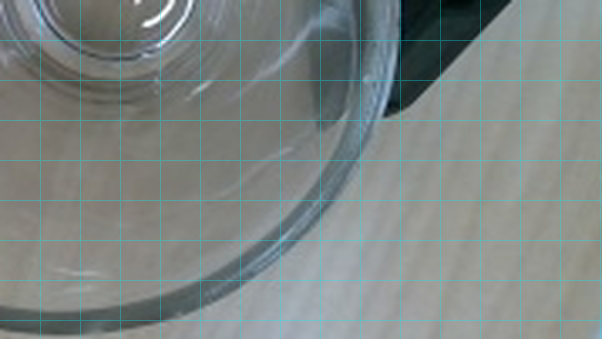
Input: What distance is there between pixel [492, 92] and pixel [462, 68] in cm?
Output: Approximately 1.1 centimeters
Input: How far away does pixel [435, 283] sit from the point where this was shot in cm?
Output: Approximately 21.7 centimeters
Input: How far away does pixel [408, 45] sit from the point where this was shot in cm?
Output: Approximately 8.3 centimeters
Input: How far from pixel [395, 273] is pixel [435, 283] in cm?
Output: Approximately 1.2 centimeters
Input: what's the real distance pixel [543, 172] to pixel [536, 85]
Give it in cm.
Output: Approximately 2.4 centimeters
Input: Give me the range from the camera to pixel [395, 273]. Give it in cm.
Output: Approximately 21.4 centimeters
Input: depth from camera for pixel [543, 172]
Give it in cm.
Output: Approximately 21.5 centimeters
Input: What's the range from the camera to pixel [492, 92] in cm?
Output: Approximately 20.6 centimeters
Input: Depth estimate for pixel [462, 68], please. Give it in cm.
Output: Approximately 20.2 centimeters
